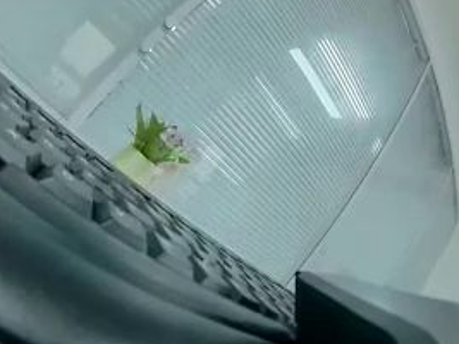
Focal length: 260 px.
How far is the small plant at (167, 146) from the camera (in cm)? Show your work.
Real size: about 12.4 cm
Endpoints: (136, 126), (190, 162)
Apparent size = sqrt((190 - 136)^2 + (162 - 126)^2) = 65 px
Distance from the camera = focal length * real size / apparent size = 260 * 12.4 / 65 = 49.6 cm
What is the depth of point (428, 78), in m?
1.305
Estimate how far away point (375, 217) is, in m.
1.281
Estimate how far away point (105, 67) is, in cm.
62.4
